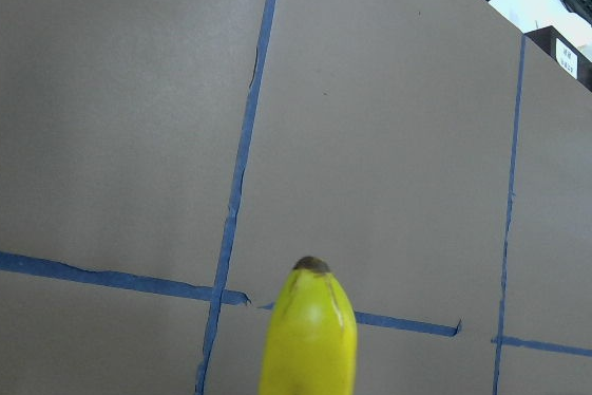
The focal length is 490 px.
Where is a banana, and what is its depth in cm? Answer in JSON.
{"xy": [307, 380], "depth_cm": 15.5}
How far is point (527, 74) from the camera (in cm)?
65.4
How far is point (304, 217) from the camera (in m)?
0.410
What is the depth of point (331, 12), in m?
0.444
